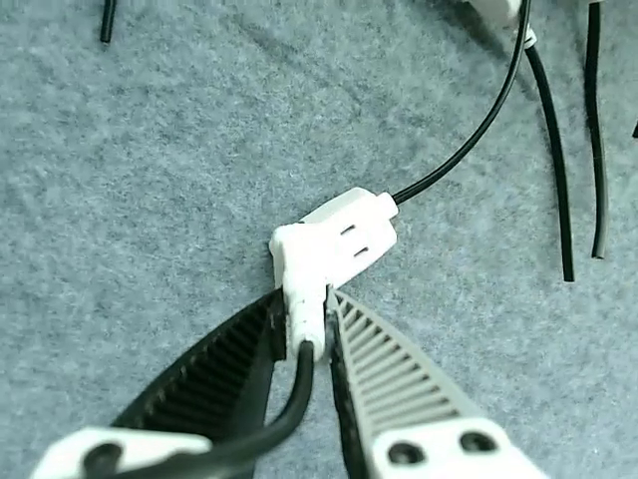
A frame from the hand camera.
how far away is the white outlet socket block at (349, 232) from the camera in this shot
The depth is 18.6 cm.
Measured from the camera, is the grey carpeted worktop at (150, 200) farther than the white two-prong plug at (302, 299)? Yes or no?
yes
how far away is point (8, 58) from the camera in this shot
Roughly 15.7 cm.
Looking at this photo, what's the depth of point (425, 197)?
Approximately 21.8 cm.
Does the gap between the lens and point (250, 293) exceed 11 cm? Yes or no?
yes
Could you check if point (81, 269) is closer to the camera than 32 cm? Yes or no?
yes
